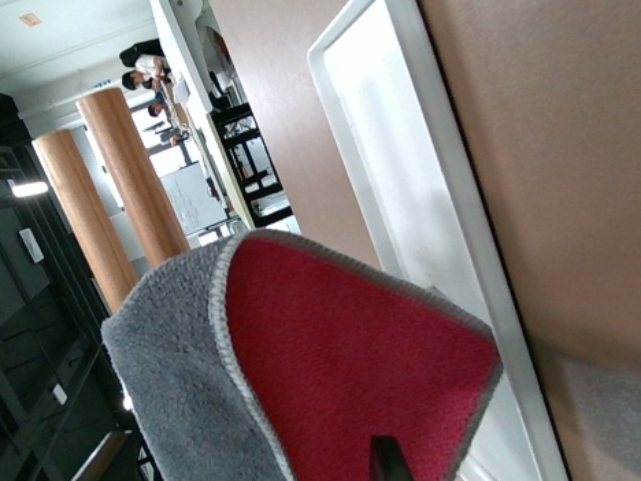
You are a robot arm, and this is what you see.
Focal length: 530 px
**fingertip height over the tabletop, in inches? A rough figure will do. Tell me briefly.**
The fingertips are 4 inches off the tabletop.

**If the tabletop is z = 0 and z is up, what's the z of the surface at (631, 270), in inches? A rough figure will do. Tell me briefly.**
The surface at (631, 270) is 0 inches above the tabletop.

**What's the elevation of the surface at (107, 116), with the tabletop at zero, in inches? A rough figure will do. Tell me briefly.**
Measured up from the tabletop, the surface at (107, 116) is at 4 inches.

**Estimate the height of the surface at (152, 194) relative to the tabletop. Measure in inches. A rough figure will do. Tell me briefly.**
Relative to the tabletop, the height of the surface at (152, 194) is 4 inches.

